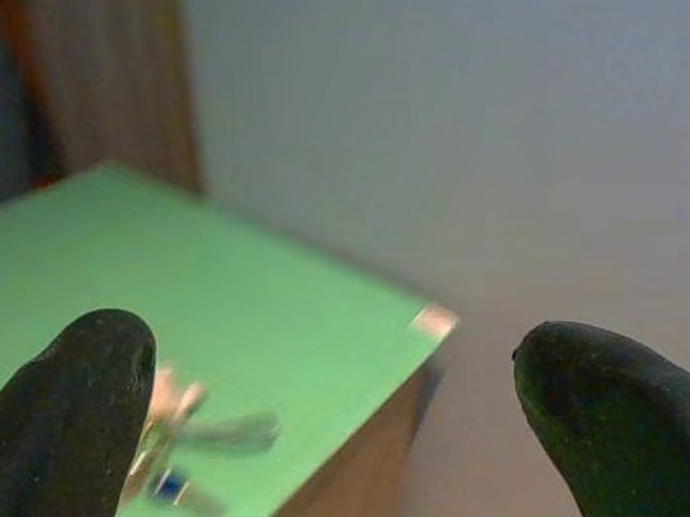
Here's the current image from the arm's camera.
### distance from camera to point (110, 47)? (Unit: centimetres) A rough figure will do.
The depth is 82 centimetres.

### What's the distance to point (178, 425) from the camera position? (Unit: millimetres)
That's 368 millimetres.

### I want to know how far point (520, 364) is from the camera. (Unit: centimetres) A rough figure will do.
10 centimetres from the camera.

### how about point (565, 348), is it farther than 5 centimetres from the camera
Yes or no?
yes

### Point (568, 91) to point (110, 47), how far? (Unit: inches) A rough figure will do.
The distance is about 25 inches.

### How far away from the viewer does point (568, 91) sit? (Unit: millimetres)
It's roughly 398 millimetres from the lens.

